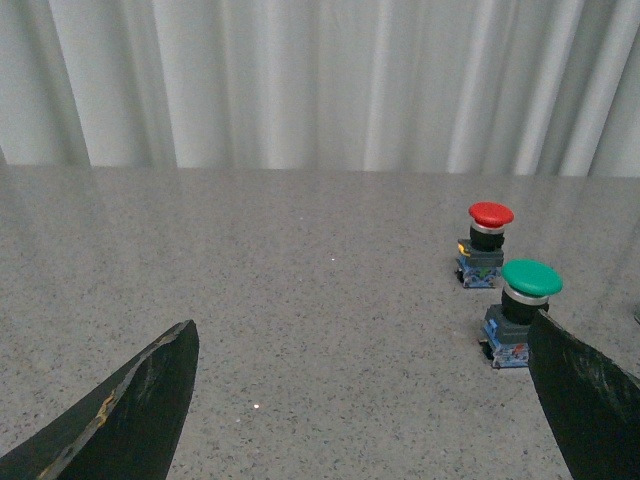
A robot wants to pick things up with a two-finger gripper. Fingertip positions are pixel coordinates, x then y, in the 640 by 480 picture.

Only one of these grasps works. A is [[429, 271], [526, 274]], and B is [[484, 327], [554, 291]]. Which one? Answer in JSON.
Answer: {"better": "B", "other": "misses"}

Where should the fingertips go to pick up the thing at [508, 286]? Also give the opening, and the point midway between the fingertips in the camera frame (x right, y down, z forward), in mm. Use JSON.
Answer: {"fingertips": [[478, 293], [567, 323]], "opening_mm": 60, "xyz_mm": [143, 44, 283]}

